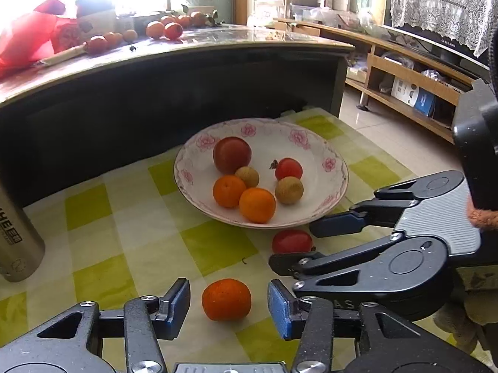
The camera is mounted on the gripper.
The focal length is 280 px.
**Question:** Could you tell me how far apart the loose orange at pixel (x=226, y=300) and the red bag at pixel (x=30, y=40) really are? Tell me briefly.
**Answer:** Roughly 0.579 m.

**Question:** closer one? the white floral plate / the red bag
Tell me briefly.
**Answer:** The white floral plate.

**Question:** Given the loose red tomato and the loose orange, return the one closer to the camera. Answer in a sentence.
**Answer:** Pretty sure it's the loose orange.

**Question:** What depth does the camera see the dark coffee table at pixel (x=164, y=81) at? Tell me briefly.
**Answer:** 0.286 m.

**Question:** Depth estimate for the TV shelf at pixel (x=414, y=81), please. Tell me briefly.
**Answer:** Estimated at 0.891 m.

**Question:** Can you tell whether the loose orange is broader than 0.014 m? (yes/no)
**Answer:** yes

